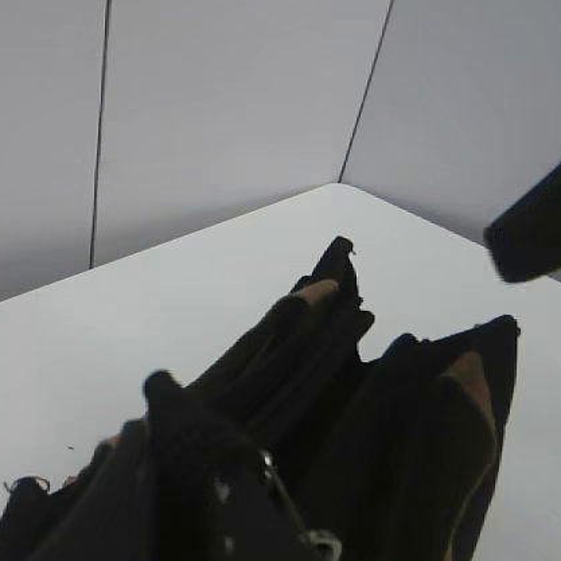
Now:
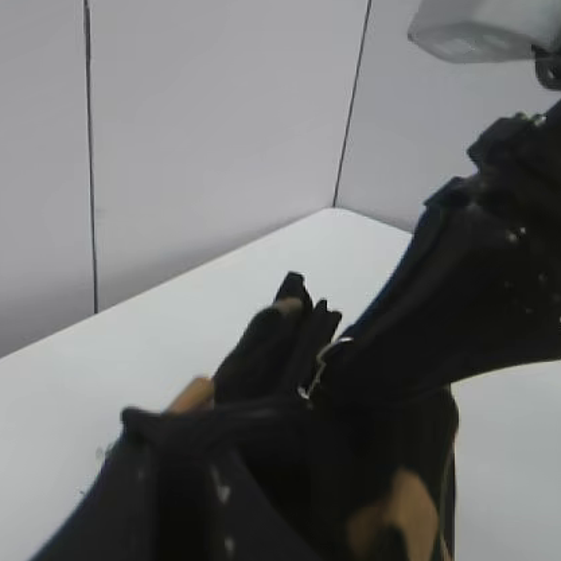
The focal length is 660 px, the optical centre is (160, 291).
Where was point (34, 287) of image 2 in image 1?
[26, 234]
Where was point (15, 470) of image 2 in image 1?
out of view
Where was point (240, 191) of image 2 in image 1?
[250, 154]
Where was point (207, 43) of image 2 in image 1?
out of view
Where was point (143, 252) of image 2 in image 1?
[144, 208]
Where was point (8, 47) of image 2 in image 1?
out of view
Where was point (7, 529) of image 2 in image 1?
out of view
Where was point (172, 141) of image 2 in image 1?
[187, 92]
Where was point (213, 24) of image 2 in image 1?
out of view
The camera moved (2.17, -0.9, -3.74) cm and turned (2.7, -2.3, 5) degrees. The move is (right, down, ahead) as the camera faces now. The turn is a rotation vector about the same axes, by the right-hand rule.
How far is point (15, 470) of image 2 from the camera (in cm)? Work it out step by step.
Match in image 1: out of view, so can't triangulate
Estimated depth: about 47.0 cm
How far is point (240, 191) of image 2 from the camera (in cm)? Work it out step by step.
Match in image 1: (250, 154)
Lens distortion: small
Corrected for the turn = (250, 154) rotated by (-2.7, 2.3, -5) degrees = (265, 177)
Shift in x = 265 - 240 = 25 px
Pixels from centre = 265 - 160 = 105 px
Depth = (focal length * move right - pixels from centre * move ahead) / shift = (660 * 2.17 - 105 * (-3.74)) / 25 = (1432.2 - (-392.7)) / 25 = 1824.9 / 25 = 73.0 cm
